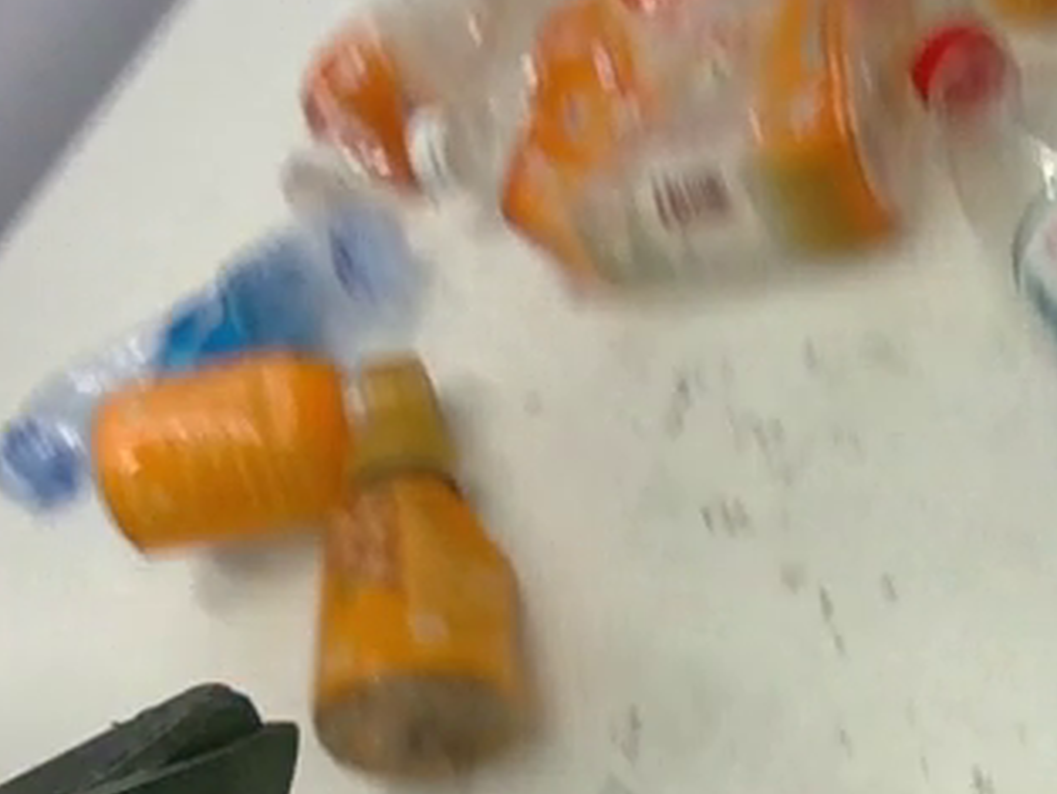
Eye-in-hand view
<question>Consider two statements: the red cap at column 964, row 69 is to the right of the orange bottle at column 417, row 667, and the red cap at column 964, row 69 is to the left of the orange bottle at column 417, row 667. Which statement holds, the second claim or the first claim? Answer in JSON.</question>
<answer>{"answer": "the first claim"}</answer>
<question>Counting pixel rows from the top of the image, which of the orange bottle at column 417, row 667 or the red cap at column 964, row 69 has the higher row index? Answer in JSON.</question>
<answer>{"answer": "the orange bottle"}</answer>
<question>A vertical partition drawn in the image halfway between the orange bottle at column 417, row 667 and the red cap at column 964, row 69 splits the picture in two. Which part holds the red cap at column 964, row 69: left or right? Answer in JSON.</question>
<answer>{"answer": "right"}</answer>
